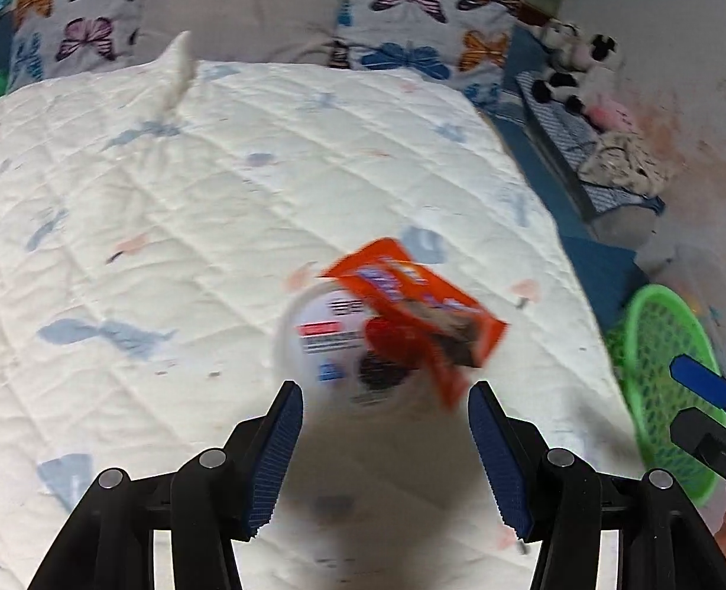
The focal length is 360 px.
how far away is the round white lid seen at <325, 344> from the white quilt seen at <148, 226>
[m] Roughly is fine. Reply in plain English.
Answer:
It's about 0.16 m.
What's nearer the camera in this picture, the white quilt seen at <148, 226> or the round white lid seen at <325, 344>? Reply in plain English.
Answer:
Going with the round white lid.
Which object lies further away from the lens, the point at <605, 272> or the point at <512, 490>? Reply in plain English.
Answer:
I think the point at <605, 272>.
